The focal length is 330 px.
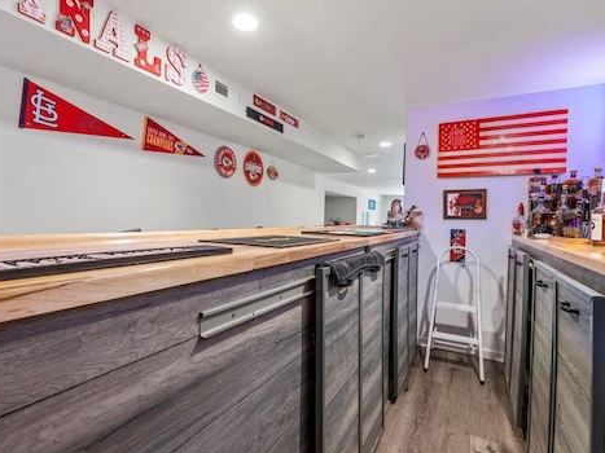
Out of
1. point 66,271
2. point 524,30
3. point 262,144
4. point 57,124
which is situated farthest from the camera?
point 262,144

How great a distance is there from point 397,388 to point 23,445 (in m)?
2.23

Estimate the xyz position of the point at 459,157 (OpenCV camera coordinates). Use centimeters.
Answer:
(159, -71, 337)

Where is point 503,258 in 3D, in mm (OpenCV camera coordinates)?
(1923, 303, 3199)

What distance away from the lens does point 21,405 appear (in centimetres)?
40

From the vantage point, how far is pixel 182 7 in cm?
203

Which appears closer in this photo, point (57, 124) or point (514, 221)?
point (57, 124)

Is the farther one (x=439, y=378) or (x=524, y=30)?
(x=439, y=378)

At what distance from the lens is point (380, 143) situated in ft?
17.8

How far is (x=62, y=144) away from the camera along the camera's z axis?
2.63 meters

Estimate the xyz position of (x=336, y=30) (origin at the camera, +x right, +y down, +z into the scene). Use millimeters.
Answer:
(227, -1342, 2232)

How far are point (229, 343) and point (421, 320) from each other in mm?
3130

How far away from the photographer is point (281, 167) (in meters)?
5.58

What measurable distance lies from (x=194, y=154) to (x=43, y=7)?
7.07 ft

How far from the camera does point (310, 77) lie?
2.99 meters

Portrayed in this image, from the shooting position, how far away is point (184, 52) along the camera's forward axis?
2.56 metres

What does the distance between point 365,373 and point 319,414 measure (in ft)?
1.68

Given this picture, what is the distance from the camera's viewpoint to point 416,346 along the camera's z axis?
3189mm

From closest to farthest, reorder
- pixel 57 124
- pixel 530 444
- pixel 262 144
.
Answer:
pixel 530 444, pixel 57 124, pixel 262 144

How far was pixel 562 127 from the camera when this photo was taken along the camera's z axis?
302 centimetres

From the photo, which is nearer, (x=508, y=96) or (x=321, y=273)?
(x=321, y=273)

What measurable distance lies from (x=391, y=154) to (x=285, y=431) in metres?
5.94

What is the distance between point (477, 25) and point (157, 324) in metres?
2.56
